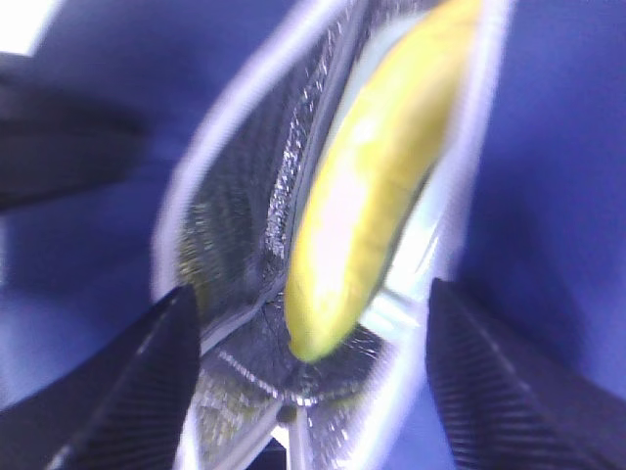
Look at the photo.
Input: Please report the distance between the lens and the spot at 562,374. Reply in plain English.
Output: Seen from the camera, the spot at 562,374 lies at a depth of 0.079 meters.
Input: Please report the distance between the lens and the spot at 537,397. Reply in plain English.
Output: Seen from the camera, the spot at 537,397 lies at a depth of 0.072 meters.
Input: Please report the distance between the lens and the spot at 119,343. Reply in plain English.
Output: Seen from the camera, the spot at 119,343 lies at a depth of 0.090 meters.
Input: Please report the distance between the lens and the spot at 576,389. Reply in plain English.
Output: Seen from the camera, the spot at 576,389 lies at a depth of 0.074 meters.
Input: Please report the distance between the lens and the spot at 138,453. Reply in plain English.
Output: Seen from the camera, the spot at 138,453 lies at a depth of 0.082 meters.
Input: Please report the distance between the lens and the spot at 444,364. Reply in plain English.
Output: Seen from the camera, the spot at 444,364 lies at a depth of 0.105 meters.
